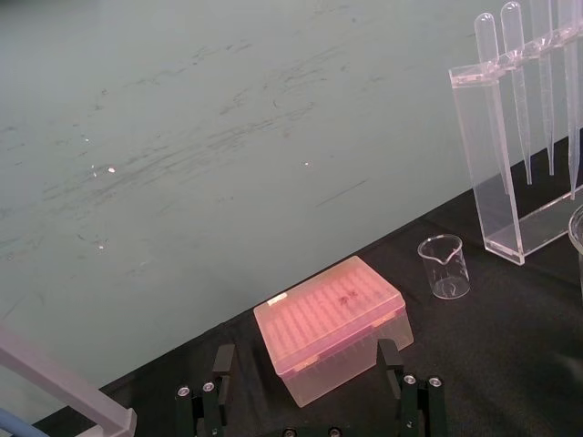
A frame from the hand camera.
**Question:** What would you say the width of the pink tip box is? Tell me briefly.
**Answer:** In reality, the pink tip box is 0.114 meters wide.

